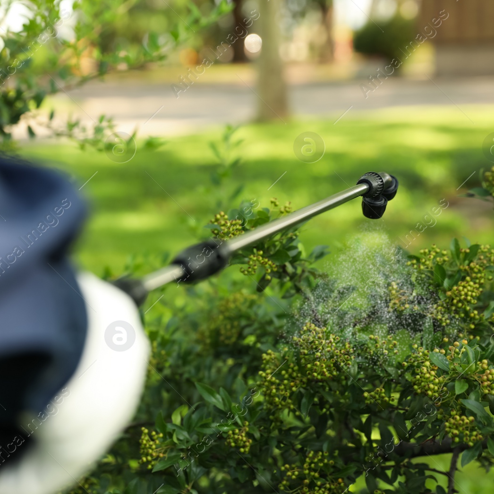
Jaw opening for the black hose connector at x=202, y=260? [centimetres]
2.8
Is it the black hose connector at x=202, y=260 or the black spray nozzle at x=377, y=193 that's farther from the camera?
black spray nozzle
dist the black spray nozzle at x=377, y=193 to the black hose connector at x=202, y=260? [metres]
0.262
